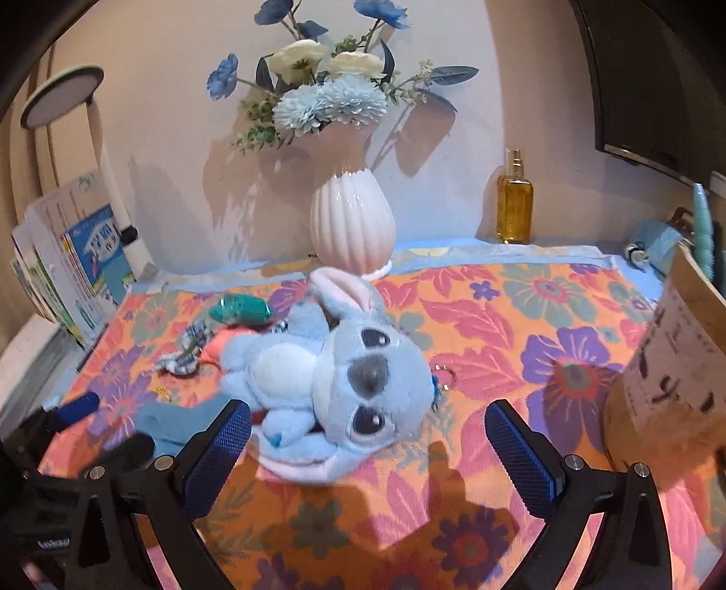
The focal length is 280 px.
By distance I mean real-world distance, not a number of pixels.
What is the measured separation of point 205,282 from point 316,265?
0.181m

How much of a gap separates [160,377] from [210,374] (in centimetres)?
6.9

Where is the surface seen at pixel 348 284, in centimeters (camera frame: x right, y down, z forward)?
(-1.2, -2.6, 18.7)

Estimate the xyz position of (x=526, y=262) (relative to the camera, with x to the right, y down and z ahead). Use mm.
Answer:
(184, -70, 279)

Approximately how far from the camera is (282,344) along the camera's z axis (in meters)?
0.154

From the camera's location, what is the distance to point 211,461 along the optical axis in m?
0.072

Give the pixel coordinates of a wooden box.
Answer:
[681, 354]

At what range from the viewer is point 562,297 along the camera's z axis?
22.4 centimetres

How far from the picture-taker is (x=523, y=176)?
282mm

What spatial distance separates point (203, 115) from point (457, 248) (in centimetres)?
42.4

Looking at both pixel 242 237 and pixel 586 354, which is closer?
pixel 586 354

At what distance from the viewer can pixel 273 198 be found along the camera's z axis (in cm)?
36.4

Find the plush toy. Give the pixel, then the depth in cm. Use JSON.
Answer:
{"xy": [336, 381], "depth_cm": 13.4}

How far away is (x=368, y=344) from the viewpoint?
0.142m

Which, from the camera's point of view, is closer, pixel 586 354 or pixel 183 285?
pixel 586 354

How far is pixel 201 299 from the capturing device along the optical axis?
1.089ft

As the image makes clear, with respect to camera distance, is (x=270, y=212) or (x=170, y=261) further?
(x=170, y=261)

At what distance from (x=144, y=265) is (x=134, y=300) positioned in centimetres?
7.3

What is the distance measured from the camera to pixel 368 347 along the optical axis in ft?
0.460
